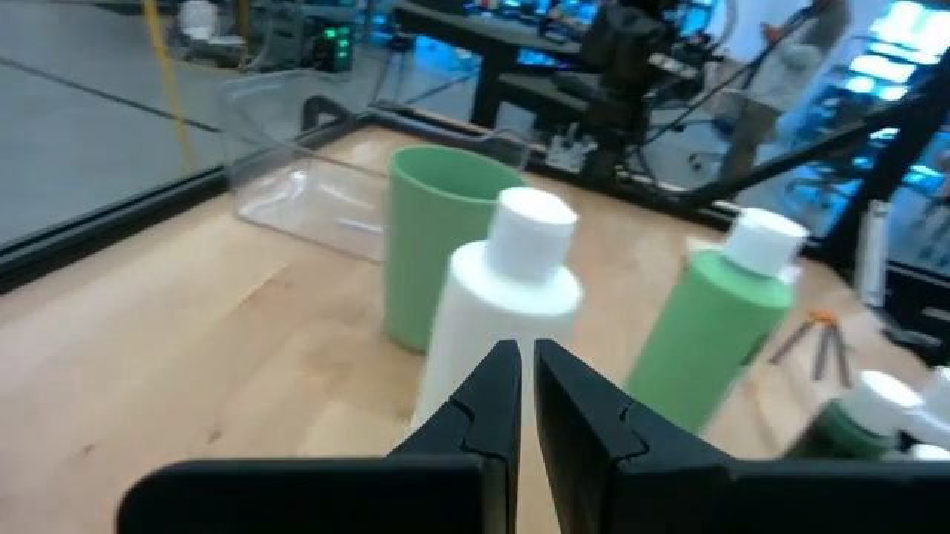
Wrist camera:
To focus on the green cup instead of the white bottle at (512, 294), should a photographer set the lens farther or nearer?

farther

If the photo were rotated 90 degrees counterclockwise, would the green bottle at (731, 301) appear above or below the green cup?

above

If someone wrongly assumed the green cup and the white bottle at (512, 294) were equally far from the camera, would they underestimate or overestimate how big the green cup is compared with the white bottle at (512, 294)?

underestimate

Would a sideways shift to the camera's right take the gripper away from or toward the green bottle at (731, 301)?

toward

